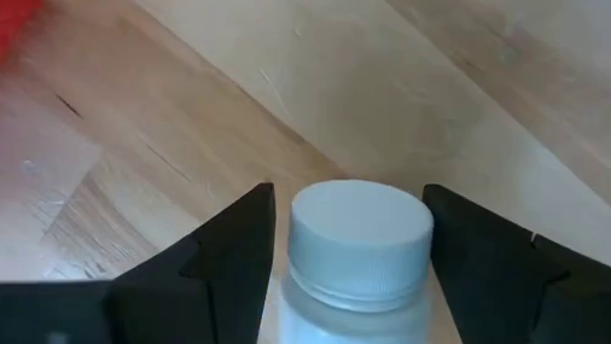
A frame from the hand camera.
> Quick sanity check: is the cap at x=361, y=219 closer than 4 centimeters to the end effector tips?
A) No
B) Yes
B
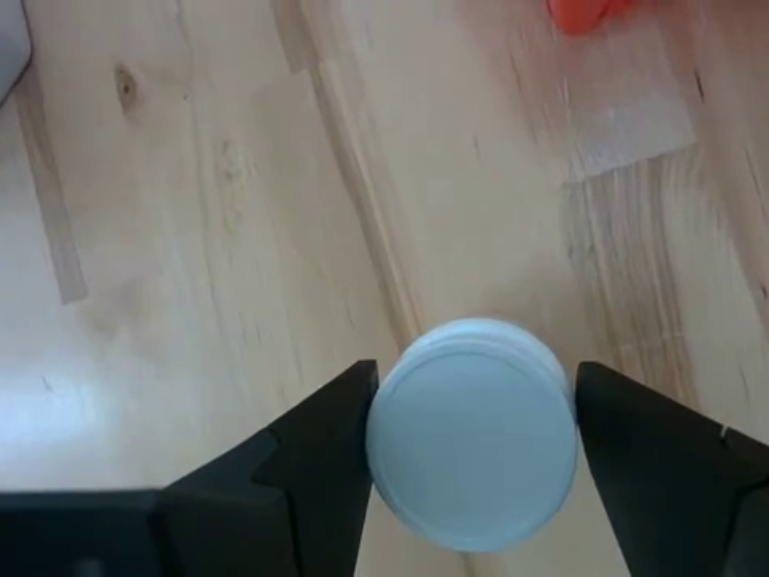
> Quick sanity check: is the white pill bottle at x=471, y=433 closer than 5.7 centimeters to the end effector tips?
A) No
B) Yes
B
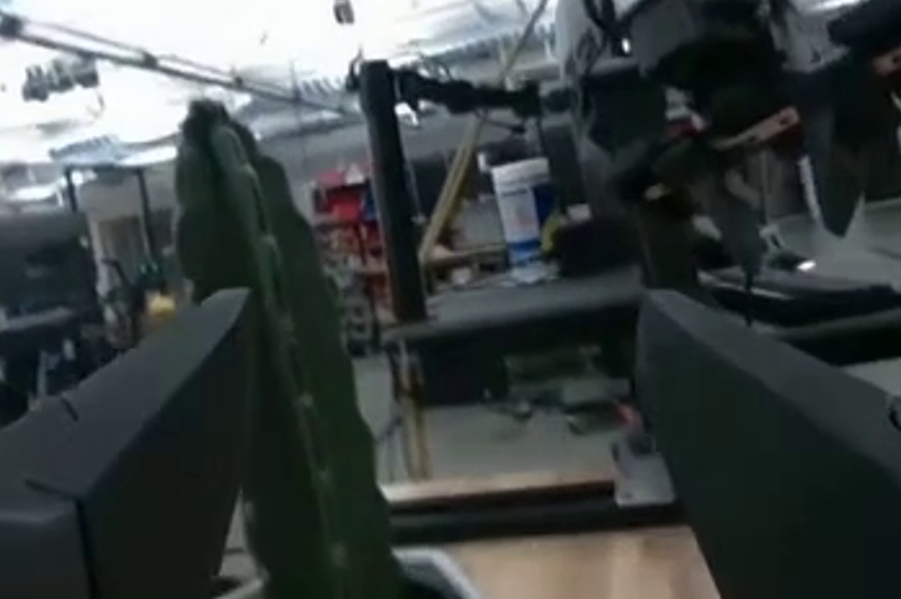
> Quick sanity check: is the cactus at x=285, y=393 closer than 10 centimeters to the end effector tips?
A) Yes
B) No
B
